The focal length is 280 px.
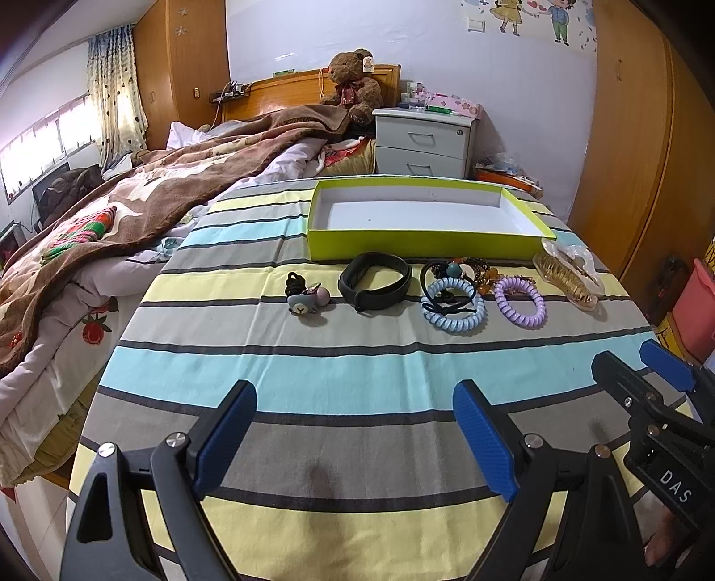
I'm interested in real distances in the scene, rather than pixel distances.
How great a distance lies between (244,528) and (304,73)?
1.96m

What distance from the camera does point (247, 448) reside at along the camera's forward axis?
136mm

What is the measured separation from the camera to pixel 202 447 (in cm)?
6.6

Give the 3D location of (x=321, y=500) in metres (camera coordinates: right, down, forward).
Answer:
(-0.017, 0.099, 0.116)

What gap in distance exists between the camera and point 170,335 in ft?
0.65

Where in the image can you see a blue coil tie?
(454, 309)

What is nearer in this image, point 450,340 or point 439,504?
point 439,504

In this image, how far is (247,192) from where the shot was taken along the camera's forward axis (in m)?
0.42

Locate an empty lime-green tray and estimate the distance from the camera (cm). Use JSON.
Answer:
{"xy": [425, 247], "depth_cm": 25.5}

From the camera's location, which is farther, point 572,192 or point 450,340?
point 572,192

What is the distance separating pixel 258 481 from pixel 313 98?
185.9cm

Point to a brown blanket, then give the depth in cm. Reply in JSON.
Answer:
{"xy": [133, 201], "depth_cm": 66.4}

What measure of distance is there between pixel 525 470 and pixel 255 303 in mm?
218

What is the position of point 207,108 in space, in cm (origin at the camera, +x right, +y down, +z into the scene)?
(-113.8, -155.0, 149.8)

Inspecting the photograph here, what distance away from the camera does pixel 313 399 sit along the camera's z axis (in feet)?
0.53

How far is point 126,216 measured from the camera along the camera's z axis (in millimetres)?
538

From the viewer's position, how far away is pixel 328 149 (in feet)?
3.11

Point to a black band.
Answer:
(374, 286)

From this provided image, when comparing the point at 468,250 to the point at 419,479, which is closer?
the point at 419,479

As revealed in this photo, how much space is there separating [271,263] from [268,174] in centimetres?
50.8

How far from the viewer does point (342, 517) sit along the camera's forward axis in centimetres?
10.9

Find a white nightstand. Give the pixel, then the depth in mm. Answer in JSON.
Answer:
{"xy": [422, 143], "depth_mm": 926}

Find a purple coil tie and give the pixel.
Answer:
(519, 301)
